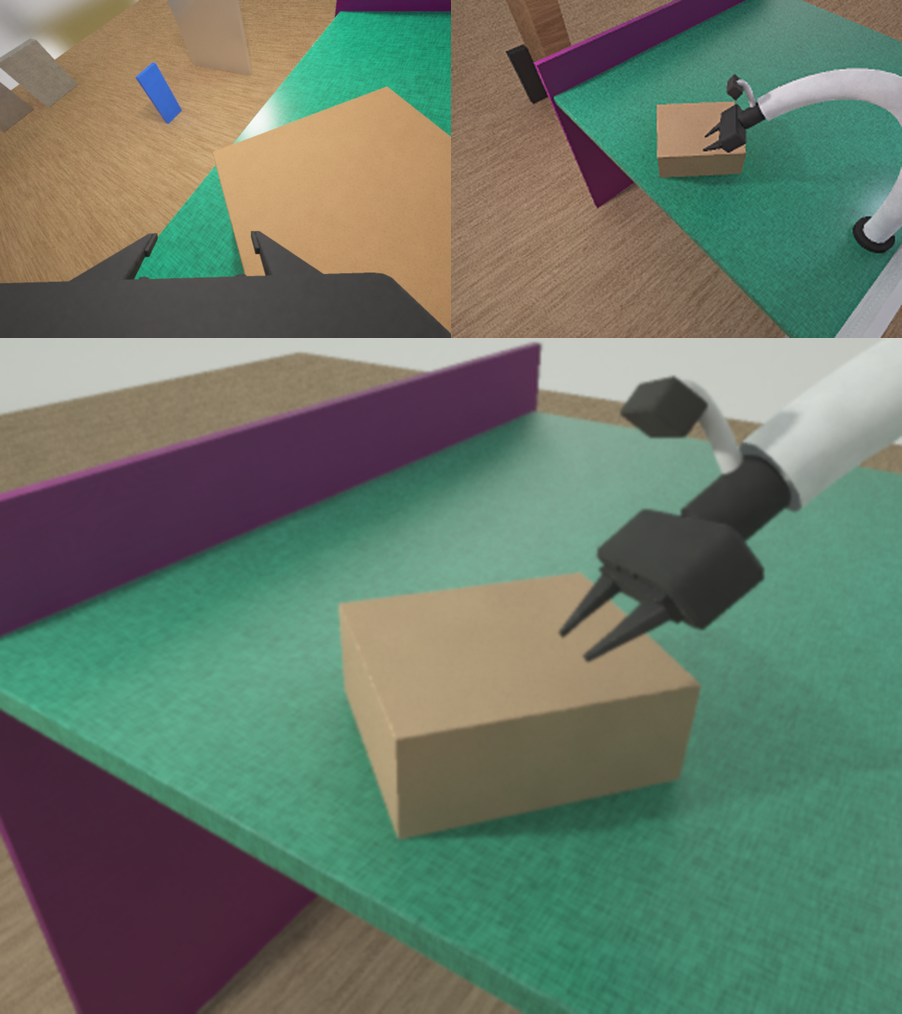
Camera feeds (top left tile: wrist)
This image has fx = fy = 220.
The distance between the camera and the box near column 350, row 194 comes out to 0.18m.
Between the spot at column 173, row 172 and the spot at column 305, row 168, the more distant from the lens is the spot at column 173, row 172.
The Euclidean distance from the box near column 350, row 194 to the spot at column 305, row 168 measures 0.04m.
